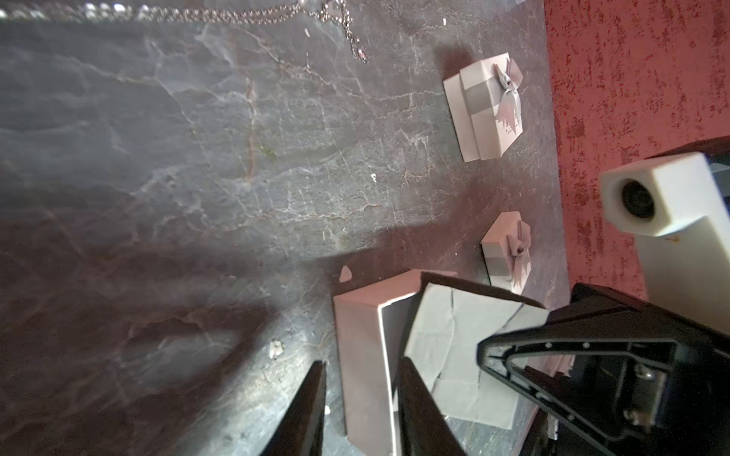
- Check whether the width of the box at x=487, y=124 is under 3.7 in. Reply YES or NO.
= YES
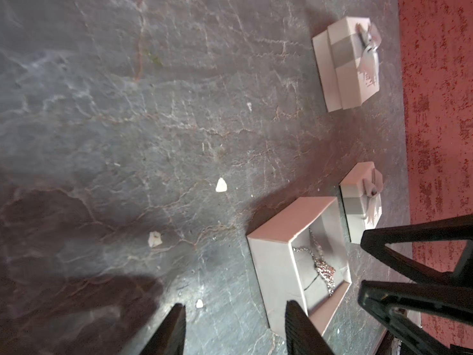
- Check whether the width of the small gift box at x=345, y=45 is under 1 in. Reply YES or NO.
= NO
